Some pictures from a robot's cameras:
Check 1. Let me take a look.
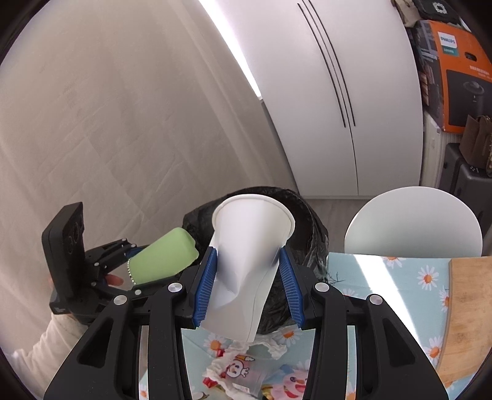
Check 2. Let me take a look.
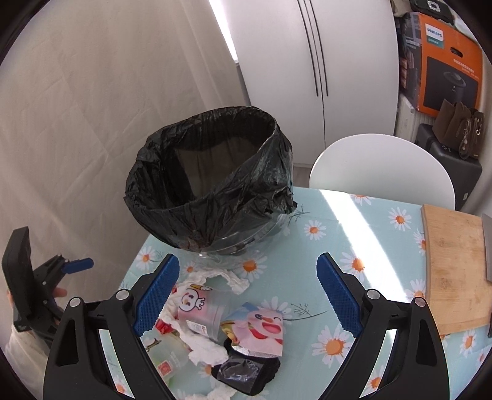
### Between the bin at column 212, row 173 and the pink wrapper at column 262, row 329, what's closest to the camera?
Pretty sure it's the pink wrapper.

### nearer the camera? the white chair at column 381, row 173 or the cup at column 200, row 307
That's the cup.

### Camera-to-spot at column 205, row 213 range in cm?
18.0 centimeters, roughly.

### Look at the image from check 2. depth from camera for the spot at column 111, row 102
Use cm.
That's 42.2 centimeters.

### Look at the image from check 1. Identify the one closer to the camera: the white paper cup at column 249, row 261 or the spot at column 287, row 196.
Going with the white paper cup at column 249, row 261.

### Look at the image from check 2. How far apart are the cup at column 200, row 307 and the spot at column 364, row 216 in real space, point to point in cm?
roughly 31.4 centimeters

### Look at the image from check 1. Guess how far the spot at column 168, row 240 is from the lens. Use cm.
That's 19.9 centimeters.

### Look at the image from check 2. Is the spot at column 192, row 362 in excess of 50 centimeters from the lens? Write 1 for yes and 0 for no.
0

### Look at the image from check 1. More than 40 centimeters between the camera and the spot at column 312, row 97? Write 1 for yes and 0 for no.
1

